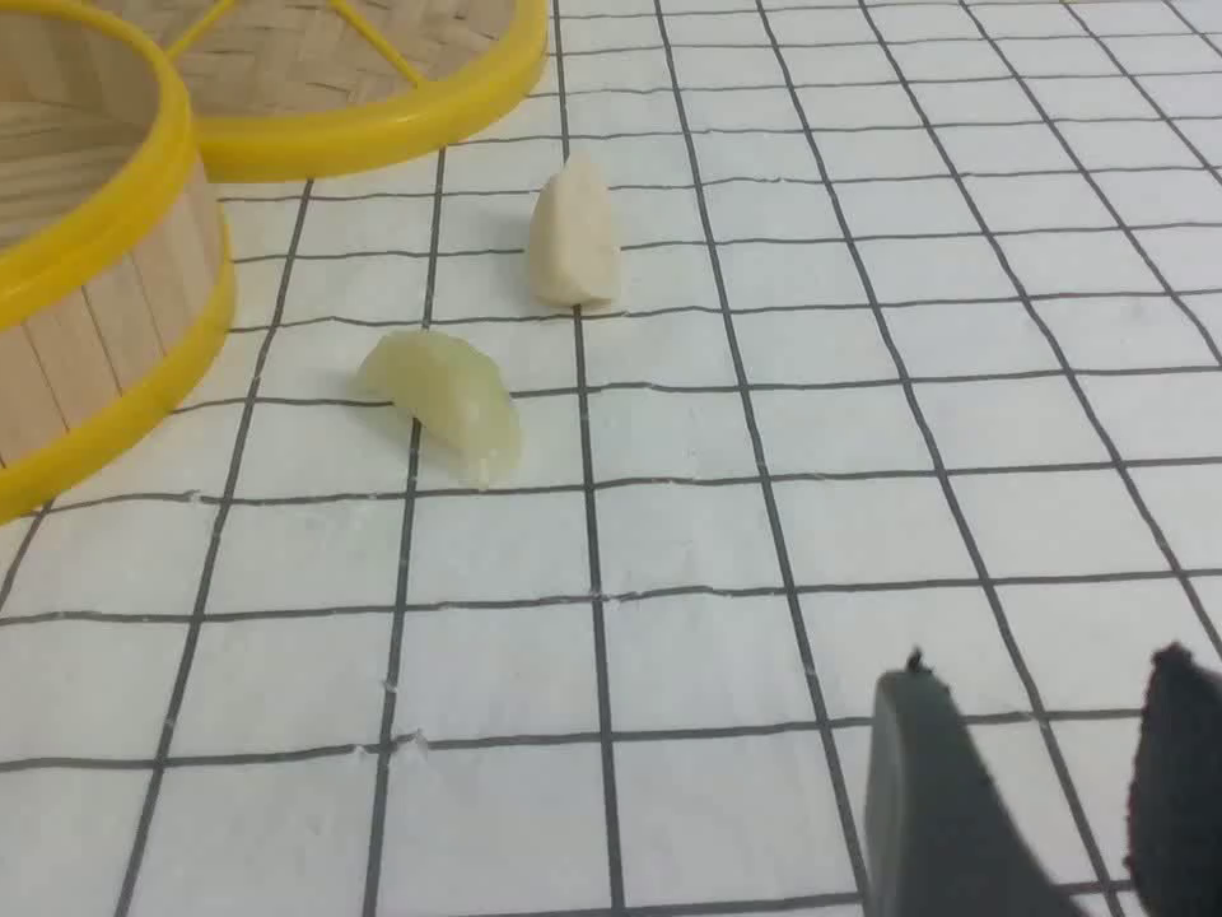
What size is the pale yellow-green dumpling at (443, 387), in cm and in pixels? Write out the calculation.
True span ≈ 5.1 cm
Endpoints: (385, 336), (518, 454)
Span in pixels = √((518 - 385)² + (454 - 336)²) = 178 px
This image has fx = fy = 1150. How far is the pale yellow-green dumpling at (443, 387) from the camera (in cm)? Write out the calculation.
Distance from the camera = focal length · true span / span in pixels = 1150 · 5.1 / 178 = 32.9 cm
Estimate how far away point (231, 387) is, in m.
0.347
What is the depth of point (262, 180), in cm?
43.5
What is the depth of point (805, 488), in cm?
31.2
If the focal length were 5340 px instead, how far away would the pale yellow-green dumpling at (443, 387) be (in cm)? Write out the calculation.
Distance from the camera = focal length · true span / span in pixels = 5340 · 5.1 / 178 = 153.0 cm
